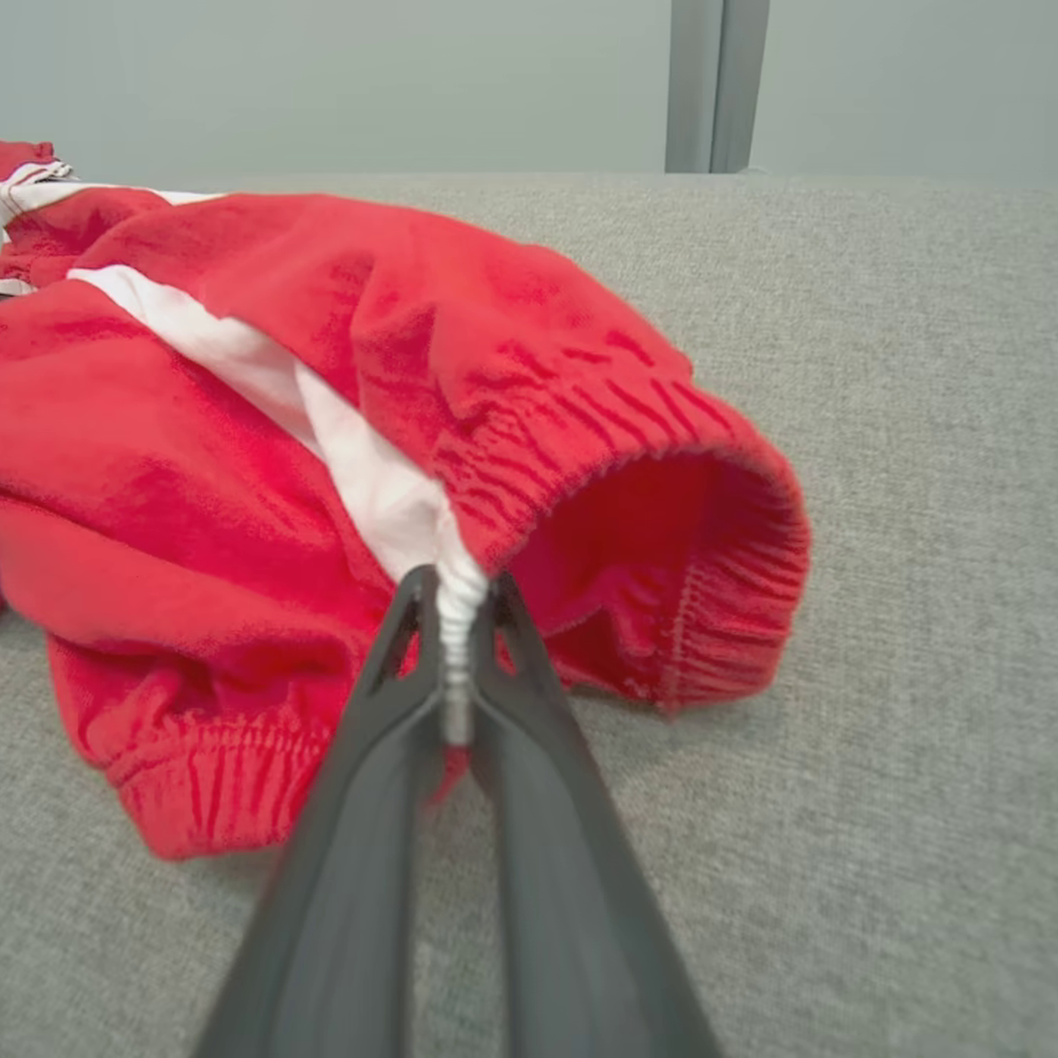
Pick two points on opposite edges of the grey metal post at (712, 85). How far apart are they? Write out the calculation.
Real size ≈ 6.6 cm
Edge pixels: (668, 85), (758, 87)
Size in pixels = √((758 - 668)² + (87 - 85)²) = 90 px
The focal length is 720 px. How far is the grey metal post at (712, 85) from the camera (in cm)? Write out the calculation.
Distance = focal length × real size / size in pixels = 720 × 6.6 / 90 = 52.8 cm
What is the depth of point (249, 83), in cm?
66.2
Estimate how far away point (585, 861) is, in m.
0.06
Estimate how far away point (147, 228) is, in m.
0.20
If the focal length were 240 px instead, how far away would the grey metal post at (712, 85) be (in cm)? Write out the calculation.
Distance = focal length × real size / size in pixels = 240 × 6.6 / 90 = 17.6 cm
